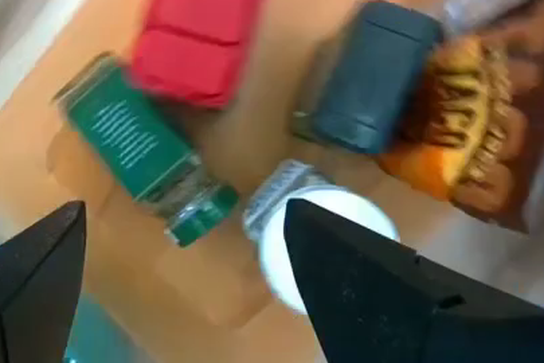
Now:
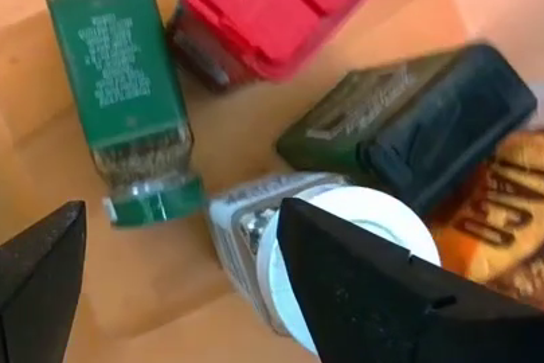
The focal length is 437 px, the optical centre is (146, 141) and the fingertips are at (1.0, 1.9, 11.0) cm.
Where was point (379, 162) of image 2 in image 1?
[327, 130]
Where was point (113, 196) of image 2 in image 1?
[169, 226]
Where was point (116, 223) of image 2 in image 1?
[180, 243]
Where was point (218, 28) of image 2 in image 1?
[166, 92]
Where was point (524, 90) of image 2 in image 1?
[423, 18]
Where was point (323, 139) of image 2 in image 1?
[302, 117]
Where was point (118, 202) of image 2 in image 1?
[175, 227]
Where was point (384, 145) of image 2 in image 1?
[325, 113]
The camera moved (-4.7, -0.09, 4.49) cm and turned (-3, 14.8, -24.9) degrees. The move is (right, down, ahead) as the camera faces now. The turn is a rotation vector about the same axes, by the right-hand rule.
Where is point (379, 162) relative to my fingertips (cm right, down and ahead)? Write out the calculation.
Same point in image 1: (327, 130)
Lens distortion: small
Without the rotation = (327, 130) rotated by (3, -14.8, 24.9) degrees = (202, 158)
Parallax in x = 202 - 379 = -177 px
Pixels from centre = 202 - 146 = 56 px
Depth = (focal length · move right - pixels from centre · move ahead) / parallax = (437 · (-4.7) - 56 · 4.49) / (-177) = (-2053.9 - 251.44) / (-177) = -2305.34 / (-177) = 13.0 cm
Right of the camera = (x - centre x) · depth / focal length = (379 - 146) · 13.0 / 437 = 6.9 cm
Down from the camera = (y - centre y) · depth / focal length = (162 - 141) · 13.0 / 437 = 0.6 cm
From the fingertips = (right, down, depth) - fingertips = (6.9, 0.6, 13.0) - (1.0, 1.9, 11.0) = (5.9, -1.3, 2.0) cm
Between the fingers? no
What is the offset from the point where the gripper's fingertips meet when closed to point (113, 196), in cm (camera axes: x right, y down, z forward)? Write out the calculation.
Same point in image 1: (169, 226)
Lens distortion: small
Without the rotation = (169, 226) rotated by (3, -14.8, 24.9) degrees = (24, 182)
Parallax in x = 24 - 113 = -89 px
Pixels from centre = 24 - 146 = -122 px
Depth = (focal length · move right - pixels from centre · move ahead) / parallax = (437 · (-4.7) - (-122) · 4.49) / (-89) = (-2053.9 - (-547.78)) / (-89) = -1506.12 / (-89) = 16.9 cm
Right of the camera = (x - centre x) · depth / focal length = (113 - 146) · 16.9 / 437 = -1.3 cm
Down from the camera = (y - centre y) · depth / focal length = (196 - 141) · 16.9 / 437 = 2.1 cm
From the fingertips = (right, down, depth) - fingertips = (-1.3, 2.1, 16.9) - (1.0, 1.9, 11.0) = (-2.3, 0.2, 5.9) cm
Between the fingers? no
